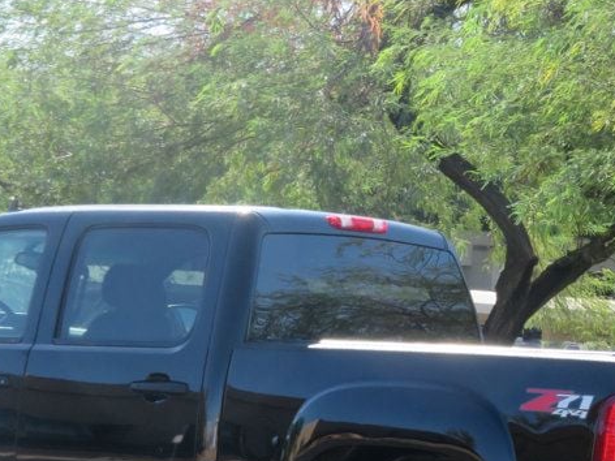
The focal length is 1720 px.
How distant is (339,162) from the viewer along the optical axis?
1754cm

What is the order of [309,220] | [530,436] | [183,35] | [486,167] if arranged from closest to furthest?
[530,436] < [309,220] < [486,167] < [183,35]

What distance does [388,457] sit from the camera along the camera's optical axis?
6.64 meters

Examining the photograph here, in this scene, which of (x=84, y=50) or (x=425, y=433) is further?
(x=84, y=50)

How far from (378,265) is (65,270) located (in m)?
1.38

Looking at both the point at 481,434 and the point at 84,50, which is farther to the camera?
the point at 84,50

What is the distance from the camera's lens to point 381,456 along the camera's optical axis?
263 inches

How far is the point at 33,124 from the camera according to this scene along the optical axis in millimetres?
21432

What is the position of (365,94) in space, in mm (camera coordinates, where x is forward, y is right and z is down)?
(17890, 600, -1410)

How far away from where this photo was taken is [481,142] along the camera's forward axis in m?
15.7

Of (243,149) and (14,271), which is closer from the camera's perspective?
(14,271)

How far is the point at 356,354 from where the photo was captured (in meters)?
6.51

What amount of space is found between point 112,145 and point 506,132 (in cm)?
604

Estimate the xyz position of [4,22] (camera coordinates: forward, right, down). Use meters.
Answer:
(20.69, -3.64, -2.50)

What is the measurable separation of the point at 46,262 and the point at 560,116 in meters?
7.80

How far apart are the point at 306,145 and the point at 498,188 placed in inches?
82.7

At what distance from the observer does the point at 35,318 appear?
7.43 metres

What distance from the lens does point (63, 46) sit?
20.1m

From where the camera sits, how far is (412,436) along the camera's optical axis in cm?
629

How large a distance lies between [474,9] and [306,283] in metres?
9.09

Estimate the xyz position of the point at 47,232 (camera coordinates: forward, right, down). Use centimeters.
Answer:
(756, -114, 1)

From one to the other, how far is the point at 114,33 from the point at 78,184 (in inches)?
73.1

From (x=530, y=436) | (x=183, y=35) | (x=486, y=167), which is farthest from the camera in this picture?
(x=183, y=35)
